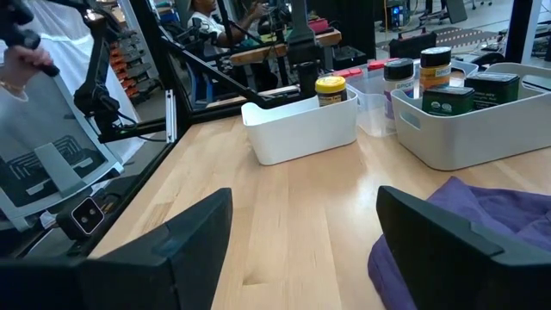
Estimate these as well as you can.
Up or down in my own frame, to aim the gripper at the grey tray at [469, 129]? Shift down.
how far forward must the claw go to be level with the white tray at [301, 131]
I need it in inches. About 13.9 in.
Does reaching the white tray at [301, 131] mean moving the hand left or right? right
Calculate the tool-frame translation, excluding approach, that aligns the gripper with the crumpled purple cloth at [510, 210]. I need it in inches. You'd move 9.1 in right and 3.8 in down.
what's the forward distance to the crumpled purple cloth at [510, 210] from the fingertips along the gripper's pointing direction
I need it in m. Roughly 0.149 m.
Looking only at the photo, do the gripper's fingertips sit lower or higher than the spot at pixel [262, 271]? The gripper's fingertips are higher in the photo.
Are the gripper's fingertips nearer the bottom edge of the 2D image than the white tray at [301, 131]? Yes.
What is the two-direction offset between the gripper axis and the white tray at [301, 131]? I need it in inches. Shift 1.3 in right and 2.8 in down.
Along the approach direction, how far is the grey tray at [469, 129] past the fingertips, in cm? I'd say 22.9 cm.
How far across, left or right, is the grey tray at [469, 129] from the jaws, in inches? It's 8.9 in right.
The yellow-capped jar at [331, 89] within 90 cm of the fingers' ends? Yes
